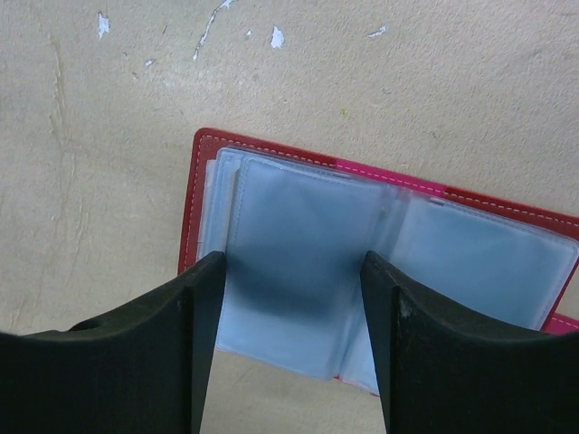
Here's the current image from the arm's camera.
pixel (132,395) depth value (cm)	7
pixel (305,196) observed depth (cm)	14
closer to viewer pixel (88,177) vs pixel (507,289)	pixel (507,289)
